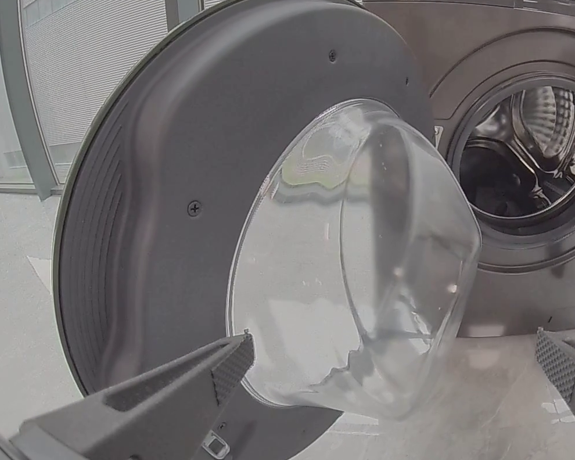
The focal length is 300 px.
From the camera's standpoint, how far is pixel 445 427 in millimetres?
493

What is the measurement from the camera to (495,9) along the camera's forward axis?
0.864 feet

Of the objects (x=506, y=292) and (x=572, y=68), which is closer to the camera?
(x=572, y=68)

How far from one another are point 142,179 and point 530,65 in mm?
479

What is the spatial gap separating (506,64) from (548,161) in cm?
48.0

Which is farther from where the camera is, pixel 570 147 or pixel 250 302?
pixel 570 147

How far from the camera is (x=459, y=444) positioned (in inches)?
17.97

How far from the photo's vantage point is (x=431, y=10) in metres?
0.301

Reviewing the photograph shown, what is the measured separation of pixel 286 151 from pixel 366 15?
0.125m

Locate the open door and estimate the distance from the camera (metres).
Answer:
(216,206), 0.154 metres

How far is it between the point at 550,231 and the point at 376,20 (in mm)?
501

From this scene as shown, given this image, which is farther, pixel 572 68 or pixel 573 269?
pixel 573 269

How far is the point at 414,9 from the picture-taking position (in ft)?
1.016

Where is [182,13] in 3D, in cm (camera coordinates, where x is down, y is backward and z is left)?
(-79.6, -101.4, 46.3)

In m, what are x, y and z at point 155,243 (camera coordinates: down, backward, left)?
(0.007, -0.137, 0.058)

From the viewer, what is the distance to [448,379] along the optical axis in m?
0.574

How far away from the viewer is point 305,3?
0.156 metres

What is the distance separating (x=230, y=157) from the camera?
0.496 ft
